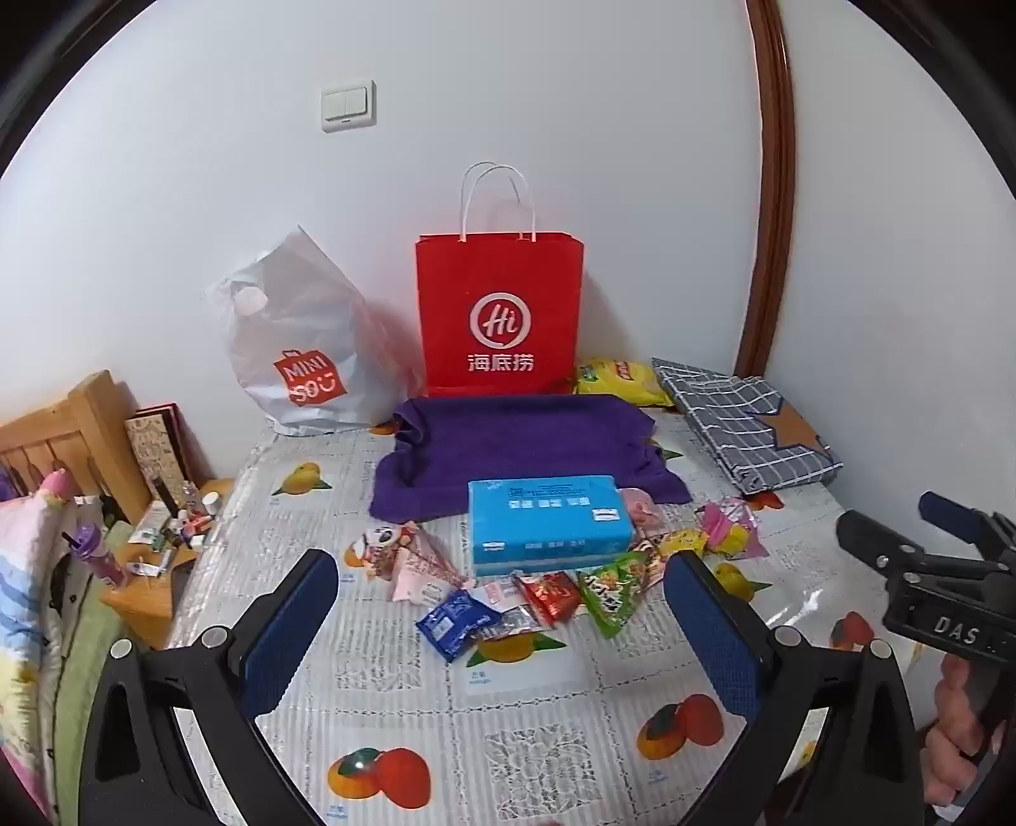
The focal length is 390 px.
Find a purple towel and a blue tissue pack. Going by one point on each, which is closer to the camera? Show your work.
Purple towel: pixel (449, 443), depth ≈ 54.9 cm
Blue tissue pack: pixel (559, 523), depth ≈ 35.6 cm
Depths: 35.6 < 54.9
Answer: blue tissue pack
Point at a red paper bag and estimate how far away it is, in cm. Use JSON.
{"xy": [499, 297], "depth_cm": 51.1}
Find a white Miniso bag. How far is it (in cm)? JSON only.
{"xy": [308, 348], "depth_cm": 46.4}
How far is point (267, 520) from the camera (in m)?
0.416
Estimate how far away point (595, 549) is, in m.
0.357
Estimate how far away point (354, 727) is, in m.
0.233
